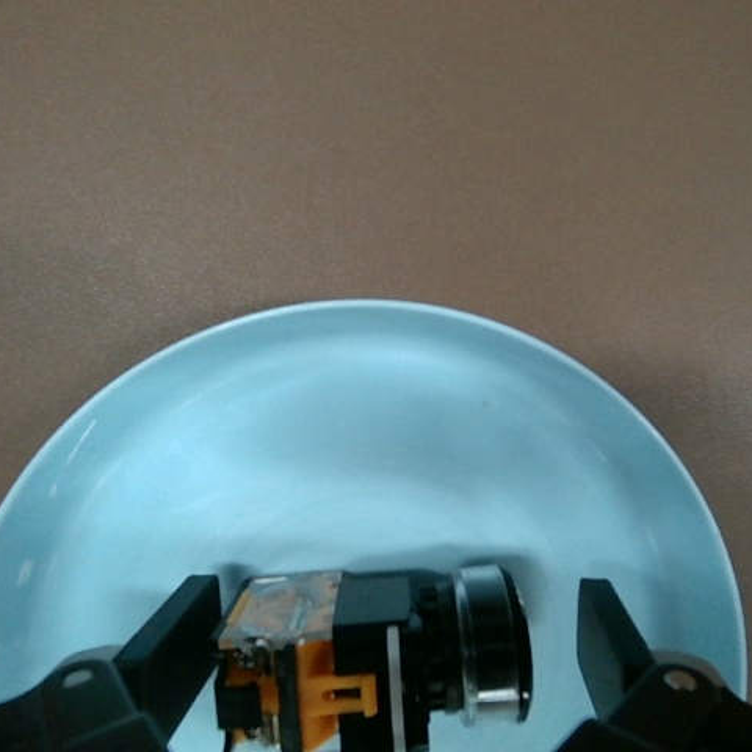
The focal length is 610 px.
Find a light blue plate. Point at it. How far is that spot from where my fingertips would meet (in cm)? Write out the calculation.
Where the fingertips would meet: at (399, 612), depth ~ 16.4 cm
Light blue plate: at (357, 434), depth ~ 15.1 cm
Forward = object depth - fingertip depth = 15.1 - 16.4 = -1.3 cm
Right of the fingertips ~ -0.9 cm
Down from the fingertips ~ -4.9 cm
Distance = sqrt(forward**2 + right**2 + down**2) = sqrt((-1.3)**2 + (-0.9)**2 + (-4.9)**2) = 5.1 cm
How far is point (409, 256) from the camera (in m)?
0.156
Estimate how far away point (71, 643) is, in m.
0.147
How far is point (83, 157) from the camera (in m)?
0.148
